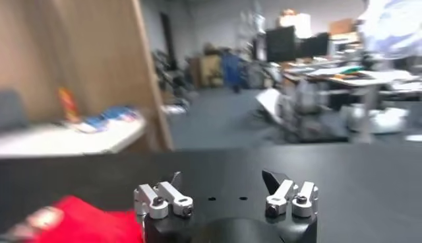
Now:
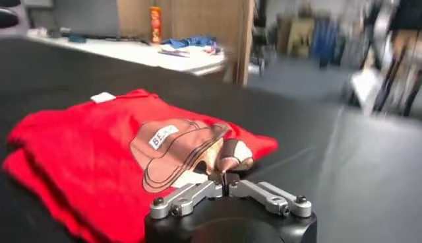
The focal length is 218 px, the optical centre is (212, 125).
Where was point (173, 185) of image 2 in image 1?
out of view
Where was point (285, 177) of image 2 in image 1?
out of view
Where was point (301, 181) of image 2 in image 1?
out of view
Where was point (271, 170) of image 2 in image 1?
out of view
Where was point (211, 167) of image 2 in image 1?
out of view
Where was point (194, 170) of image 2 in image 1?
out of view
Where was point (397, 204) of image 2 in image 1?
out of view
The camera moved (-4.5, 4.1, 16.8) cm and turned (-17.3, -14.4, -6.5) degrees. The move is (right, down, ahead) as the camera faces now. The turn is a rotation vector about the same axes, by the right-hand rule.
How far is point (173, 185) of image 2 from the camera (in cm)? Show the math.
Match in image 1: out of view, so can't triangulate
Depth by eye: about 24.4 cm
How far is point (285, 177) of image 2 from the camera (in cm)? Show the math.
Match in image 1: out of view, so can't triangulate
Depth by eye: about 23.4 cm
